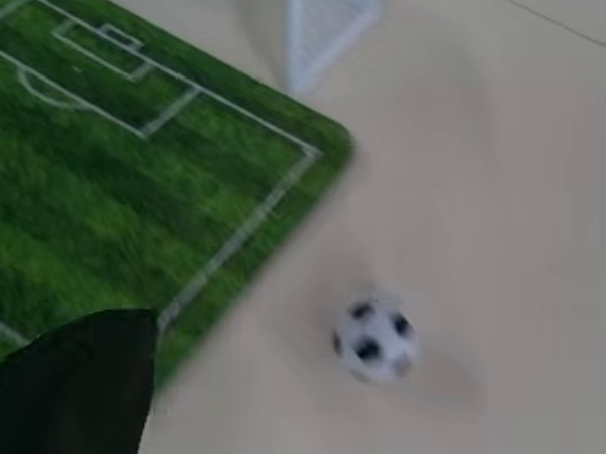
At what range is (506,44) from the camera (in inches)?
11.25

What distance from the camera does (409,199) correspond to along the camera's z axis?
0.753 feet

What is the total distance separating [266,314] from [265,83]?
3.92 inches

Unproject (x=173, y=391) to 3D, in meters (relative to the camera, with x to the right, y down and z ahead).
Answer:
(-0.034, 0.044, 0.185)

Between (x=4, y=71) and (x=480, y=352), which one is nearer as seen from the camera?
(x=480, y=352)

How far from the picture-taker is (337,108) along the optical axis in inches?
10.06

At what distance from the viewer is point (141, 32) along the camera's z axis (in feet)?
0.90

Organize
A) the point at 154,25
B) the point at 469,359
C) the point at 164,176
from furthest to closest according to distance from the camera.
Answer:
1. the point at 154,25
2. the point at 164,176
3. the point at 469,359

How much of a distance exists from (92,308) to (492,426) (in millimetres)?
115

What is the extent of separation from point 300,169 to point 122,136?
0.06m

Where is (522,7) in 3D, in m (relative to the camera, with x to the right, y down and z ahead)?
(0.096, -0.096, 0.304)

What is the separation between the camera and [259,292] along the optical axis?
0.671 ft

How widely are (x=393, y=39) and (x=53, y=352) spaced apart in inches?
9.03

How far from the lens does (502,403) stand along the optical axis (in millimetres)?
181

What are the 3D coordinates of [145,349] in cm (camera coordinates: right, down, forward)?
(-2.2, 1.7, 9.9)

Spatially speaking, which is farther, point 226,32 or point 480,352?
point 226,32

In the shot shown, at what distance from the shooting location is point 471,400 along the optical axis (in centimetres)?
18.2

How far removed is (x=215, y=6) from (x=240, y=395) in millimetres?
170

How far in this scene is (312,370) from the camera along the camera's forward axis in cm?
18.9

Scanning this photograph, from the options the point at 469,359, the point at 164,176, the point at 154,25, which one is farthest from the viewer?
the point at 154,25

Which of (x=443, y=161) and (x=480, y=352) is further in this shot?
(x=443, y=161)

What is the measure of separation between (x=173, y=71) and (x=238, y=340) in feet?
0.37

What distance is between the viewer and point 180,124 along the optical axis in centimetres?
24.4
